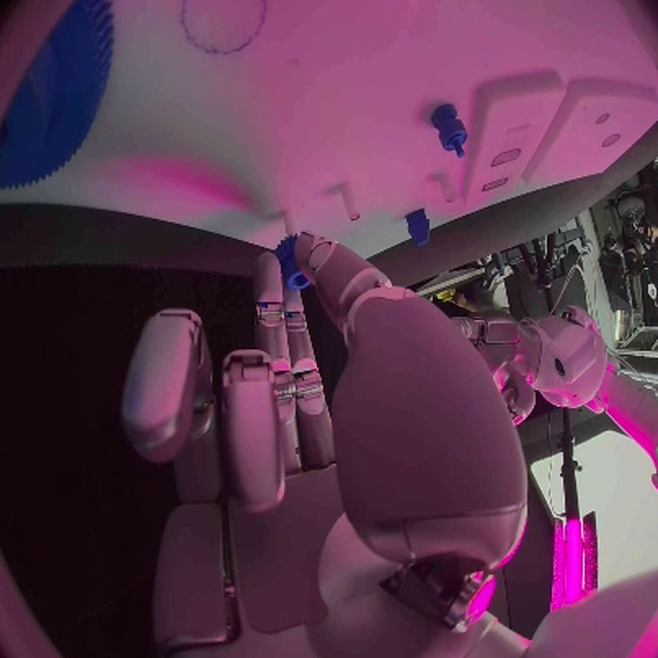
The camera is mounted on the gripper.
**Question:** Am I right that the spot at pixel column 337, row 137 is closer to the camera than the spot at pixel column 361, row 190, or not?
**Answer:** yep

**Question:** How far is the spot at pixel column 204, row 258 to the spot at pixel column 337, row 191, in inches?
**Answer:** around 4.7 in

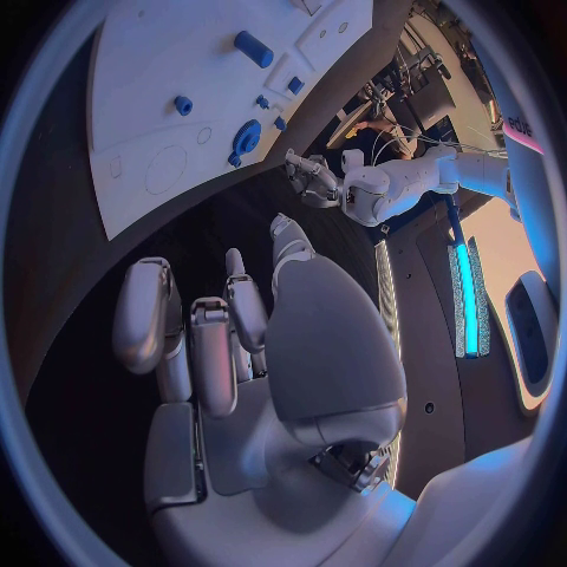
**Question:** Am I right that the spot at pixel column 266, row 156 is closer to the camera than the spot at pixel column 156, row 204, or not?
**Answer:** nope

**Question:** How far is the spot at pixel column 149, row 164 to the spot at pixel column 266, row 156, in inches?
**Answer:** around 14.6 in

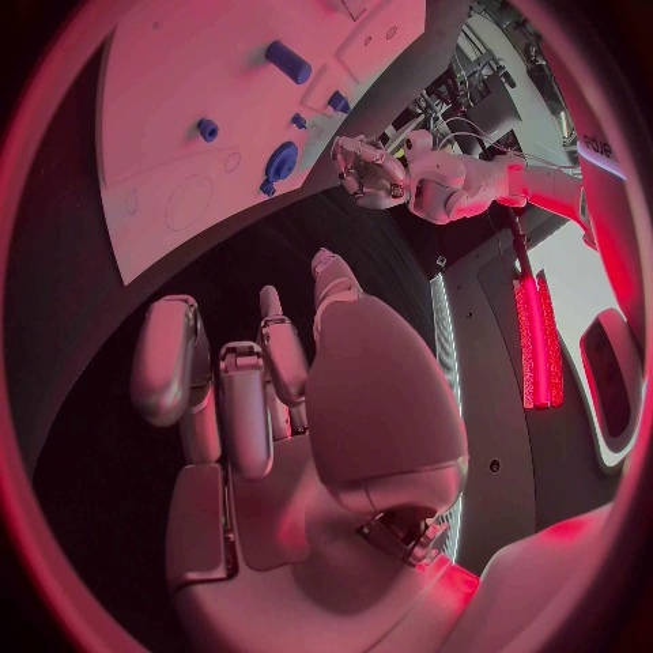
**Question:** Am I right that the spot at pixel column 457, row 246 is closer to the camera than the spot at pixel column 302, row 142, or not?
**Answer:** nope

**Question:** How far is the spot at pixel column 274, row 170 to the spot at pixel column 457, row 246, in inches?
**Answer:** around 113.9 in

